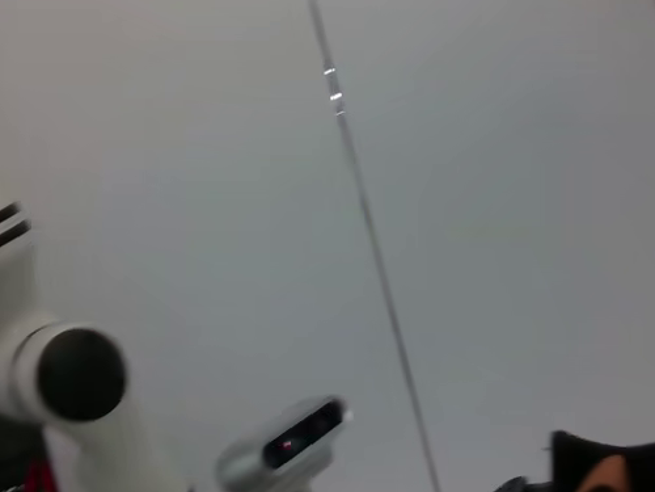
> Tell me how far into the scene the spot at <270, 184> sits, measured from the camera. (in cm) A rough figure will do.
~91 cm
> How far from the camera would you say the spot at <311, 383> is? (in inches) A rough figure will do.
~36 in
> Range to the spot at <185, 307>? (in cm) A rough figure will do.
~91 cm
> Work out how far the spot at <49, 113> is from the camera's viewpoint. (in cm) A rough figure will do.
~90 cm
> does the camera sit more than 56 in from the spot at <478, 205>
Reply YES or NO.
NO
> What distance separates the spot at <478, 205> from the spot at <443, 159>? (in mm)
~68 mm
